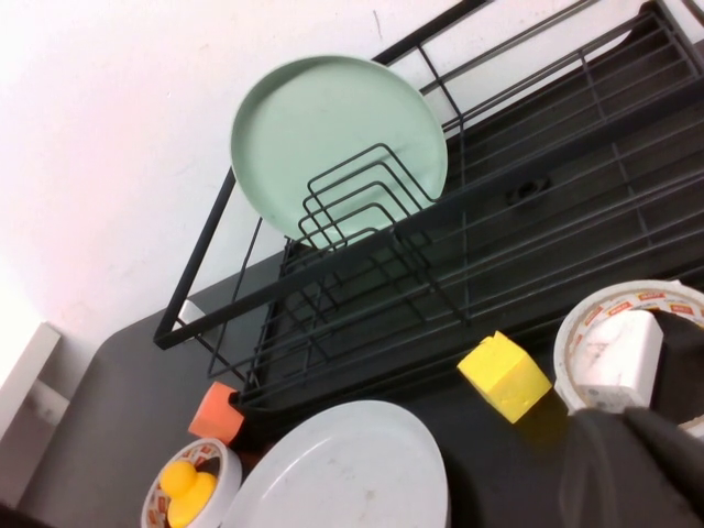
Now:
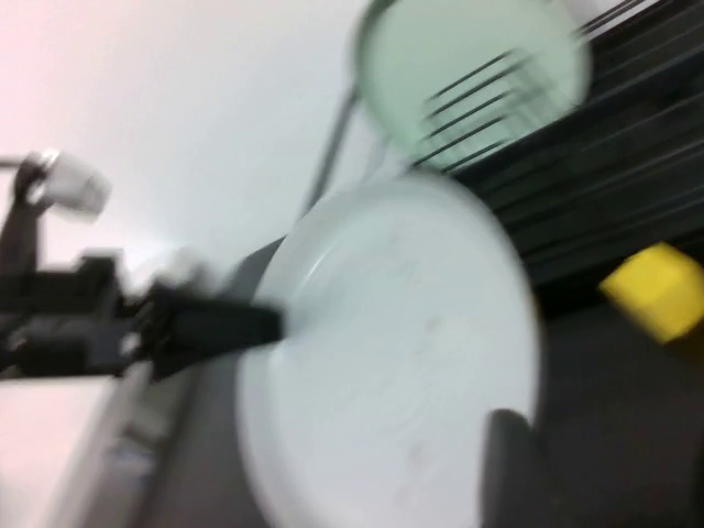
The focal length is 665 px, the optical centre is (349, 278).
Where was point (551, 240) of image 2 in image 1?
[409, 323]
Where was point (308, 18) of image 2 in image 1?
[191, 97]
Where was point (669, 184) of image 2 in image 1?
[510, 278]
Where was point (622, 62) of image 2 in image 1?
[477, 163]
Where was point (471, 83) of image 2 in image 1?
[341, 172]
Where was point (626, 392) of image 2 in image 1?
[466, 473]
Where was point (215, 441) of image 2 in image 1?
out of view
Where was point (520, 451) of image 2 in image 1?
on the gripper
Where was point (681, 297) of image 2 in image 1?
[514, 384]
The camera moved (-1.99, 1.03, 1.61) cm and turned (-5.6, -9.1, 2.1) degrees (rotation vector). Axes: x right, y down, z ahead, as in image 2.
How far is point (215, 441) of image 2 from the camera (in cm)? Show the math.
In image 1: out of view, so can't triangulate
Estimated depth ≈ 68.0 cm
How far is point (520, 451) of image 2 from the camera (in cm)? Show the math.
In image 1: it moves with the camera, so can't triangulate
Estimated depth ≈ 9.8 cm
